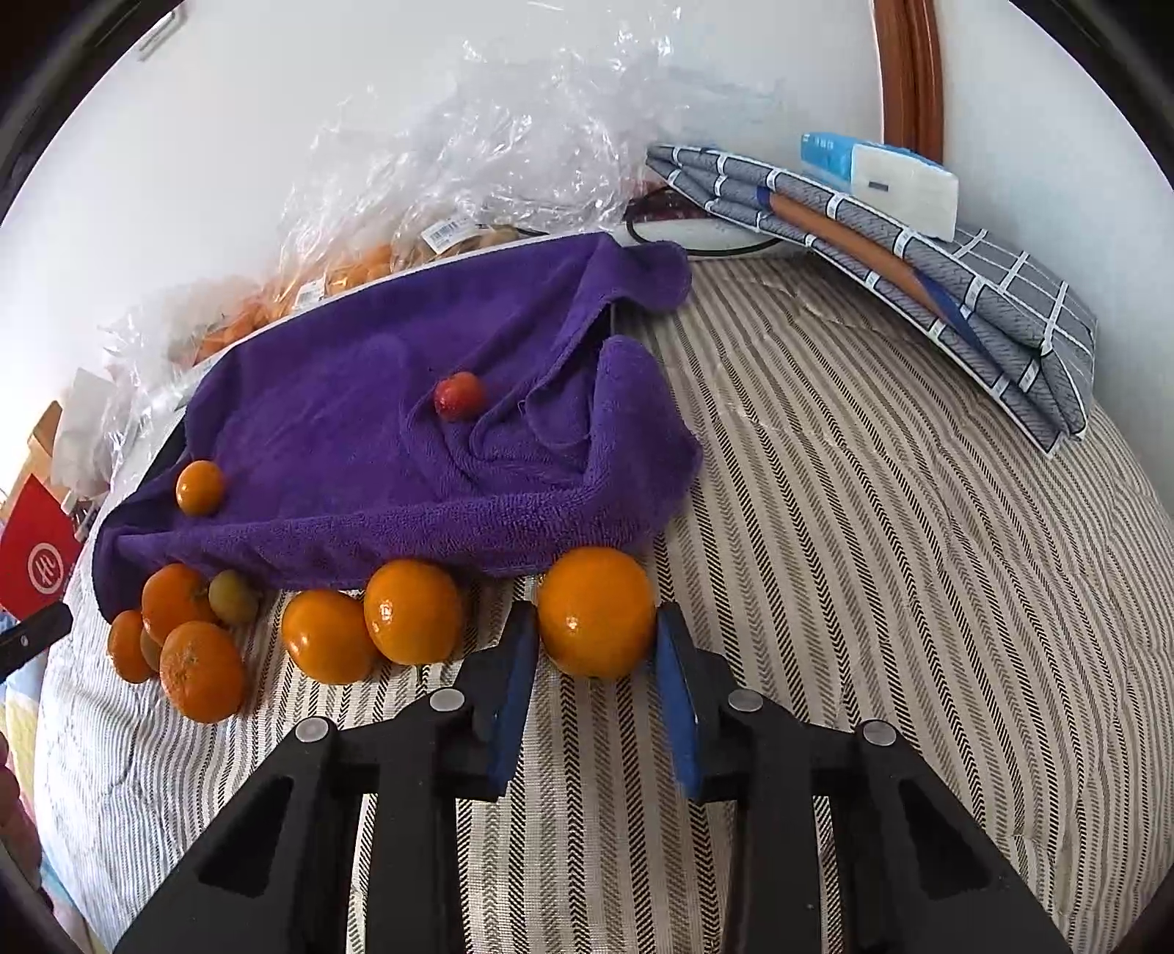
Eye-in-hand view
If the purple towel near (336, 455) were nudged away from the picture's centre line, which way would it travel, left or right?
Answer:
left
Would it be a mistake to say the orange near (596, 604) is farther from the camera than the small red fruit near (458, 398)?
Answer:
yes
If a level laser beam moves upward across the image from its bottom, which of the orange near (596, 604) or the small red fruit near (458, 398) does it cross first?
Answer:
the orange
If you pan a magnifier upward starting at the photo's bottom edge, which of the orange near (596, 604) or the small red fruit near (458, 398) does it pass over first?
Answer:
the orange
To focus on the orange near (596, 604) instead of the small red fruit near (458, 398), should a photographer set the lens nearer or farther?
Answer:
nearer
